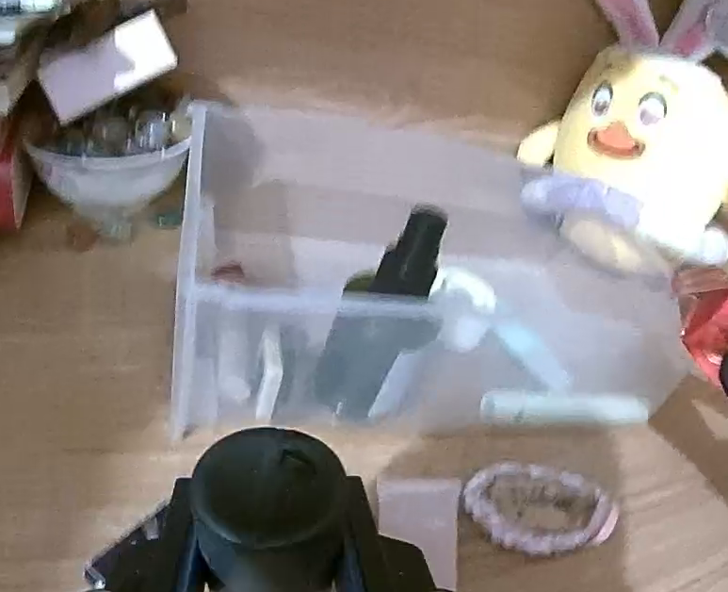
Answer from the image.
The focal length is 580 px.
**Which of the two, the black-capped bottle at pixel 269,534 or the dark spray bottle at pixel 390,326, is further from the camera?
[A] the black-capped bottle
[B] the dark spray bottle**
B

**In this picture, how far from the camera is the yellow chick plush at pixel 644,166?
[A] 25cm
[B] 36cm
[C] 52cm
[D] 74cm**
B

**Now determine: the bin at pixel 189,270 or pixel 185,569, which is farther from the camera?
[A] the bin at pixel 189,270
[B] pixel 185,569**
A

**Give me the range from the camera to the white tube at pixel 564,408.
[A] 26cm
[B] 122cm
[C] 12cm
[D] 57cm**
A

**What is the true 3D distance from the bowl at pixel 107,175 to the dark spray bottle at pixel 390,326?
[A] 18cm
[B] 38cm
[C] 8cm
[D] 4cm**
A

